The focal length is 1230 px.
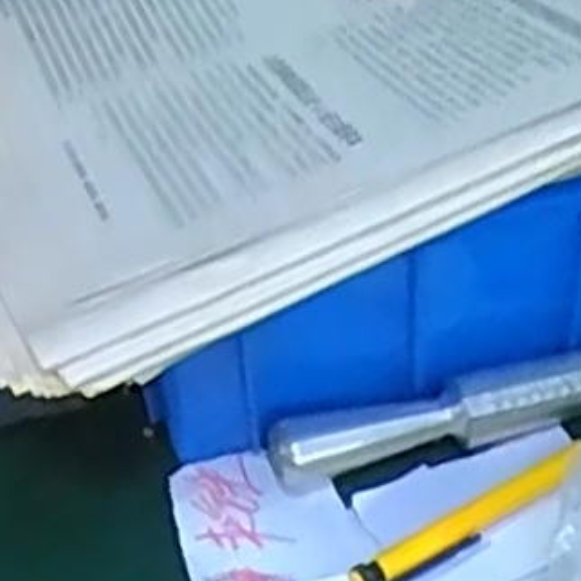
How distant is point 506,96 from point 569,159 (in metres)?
0.03

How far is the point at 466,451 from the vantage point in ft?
1.26

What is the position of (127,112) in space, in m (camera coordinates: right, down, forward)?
(-0.049, -0.053, 0.374)

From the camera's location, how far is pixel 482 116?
1.081ft

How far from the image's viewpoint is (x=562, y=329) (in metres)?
0.39

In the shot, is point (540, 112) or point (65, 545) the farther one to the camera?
point (65, 545)

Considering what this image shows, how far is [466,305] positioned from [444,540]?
2.90 inches

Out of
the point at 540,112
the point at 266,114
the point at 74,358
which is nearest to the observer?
the point at 74,358

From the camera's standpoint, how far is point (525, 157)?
31.8 cm

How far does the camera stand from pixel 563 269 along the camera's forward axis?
37.7 centimetres

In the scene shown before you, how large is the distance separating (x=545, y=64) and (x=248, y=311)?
11.5 centimetres

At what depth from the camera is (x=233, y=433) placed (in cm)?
38.8

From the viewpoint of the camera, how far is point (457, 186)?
31.3 cm

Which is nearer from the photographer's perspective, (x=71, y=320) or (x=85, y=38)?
(x=71, y=320)

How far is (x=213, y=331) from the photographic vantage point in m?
0.30

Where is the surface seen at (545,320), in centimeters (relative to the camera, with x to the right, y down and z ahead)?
(8.1, 1.0, 38.7)

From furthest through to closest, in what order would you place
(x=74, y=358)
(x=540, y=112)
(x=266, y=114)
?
(x=266, y=114)
(x=540, y=112)
(x=74, y=358)

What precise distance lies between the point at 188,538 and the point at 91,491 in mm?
52

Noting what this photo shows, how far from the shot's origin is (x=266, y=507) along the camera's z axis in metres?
0.37

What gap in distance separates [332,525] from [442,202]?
114mm

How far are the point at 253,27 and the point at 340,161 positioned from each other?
0.09 meters

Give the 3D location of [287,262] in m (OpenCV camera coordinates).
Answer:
(-0.001, -0.007, 0.303)
